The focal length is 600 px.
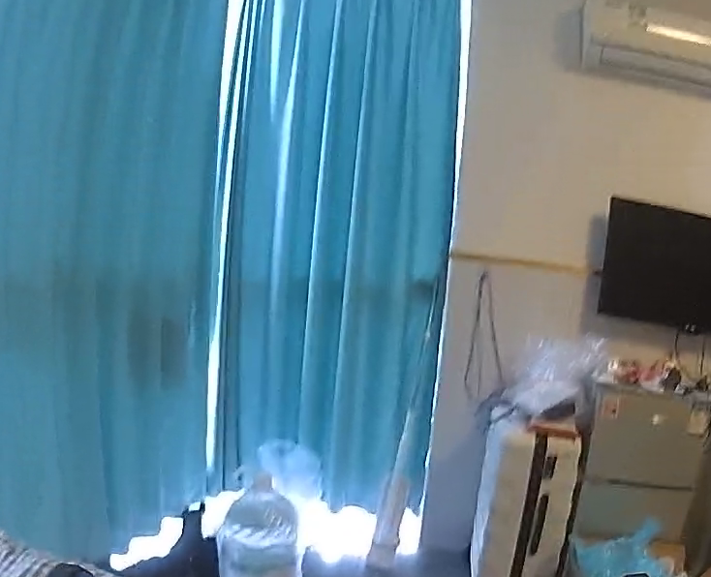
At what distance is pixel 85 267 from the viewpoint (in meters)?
1.585

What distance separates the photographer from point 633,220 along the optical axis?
1947mm

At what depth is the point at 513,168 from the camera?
213.7 centimetres

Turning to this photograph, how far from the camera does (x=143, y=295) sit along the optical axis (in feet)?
6.184

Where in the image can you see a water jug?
(261, 562)

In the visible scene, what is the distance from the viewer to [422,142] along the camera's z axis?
7.509 ft

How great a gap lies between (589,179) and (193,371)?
1.654m

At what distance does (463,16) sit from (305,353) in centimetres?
151.1

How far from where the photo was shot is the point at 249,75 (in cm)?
236.6

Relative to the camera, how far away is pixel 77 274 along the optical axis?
61.01 inches

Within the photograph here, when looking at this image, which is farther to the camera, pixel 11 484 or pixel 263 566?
pixel 263 566

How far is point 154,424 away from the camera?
1.971 metres

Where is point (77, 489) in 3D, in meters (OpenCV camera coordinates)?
(-0.820, 0.558, 1.537)

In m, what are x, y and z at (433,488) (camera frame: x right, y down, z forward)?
(0.305, 0.768, 2.208)

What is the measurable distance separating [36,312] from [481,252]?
1.514 m

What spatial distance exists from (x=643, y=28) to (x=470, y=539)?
207.9 cm

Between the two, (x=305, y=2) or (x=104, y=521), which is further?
(x=305, y=2)

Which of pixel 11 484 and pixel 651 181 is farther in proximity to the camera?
pixel 651 181

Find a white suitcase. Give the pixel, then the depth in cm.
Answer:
(527,524), 173.1 cm
